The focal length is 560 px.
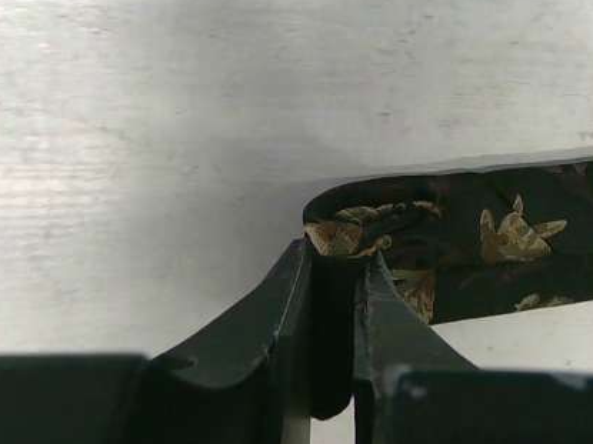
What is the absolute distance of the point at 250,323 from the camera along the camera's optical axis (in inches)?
3.66

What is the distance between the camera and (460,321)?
0.638 feet

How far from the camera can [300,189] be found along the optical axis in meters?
0.167

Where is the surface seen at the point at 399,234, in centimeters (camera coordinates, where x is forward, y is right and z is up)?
(16.5, 3.1, -0.4)

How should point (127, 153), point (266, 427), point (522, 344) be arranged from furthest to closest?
point (522, 344), point (127, 153), point (266, 427)

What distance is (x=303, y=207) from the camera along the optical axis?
6.64 inches

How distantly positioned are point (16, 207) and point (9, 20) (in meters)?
0.048

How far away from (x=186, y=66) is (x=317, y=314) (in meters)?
0.073

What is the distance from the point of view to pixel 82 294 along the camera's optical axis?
0.550 ft

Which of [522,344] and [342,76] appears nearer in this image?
[342,76]

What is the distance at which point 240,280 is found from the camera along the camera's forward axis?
0.571 feet

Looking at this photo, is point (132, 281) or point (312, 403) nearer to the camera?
point (312, 403)

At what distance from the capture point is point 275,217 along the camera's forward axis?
16.8 centimetres

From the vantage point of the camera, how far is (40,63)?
14.4 cm

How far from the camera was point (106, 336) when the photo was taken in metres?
0.174

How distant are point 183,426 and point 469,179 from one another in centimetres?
14.0

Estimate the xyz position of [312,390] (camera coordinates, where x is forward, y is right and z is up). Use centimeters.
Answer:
(12.9, 0.4, -3.8)

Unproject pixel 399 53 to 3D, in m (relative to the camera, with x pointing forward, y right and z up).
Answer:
(0.156, 0.029, 0.048)

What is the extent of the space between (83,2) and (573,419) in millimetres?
144

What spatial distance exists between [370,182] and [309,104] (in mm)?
29

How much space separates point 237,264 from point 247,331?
0.274ft

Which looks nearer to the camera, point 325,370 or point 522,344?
point 325,370

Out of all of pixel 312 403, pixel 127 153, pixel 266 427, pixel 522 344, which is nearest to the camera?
pixel 266 427
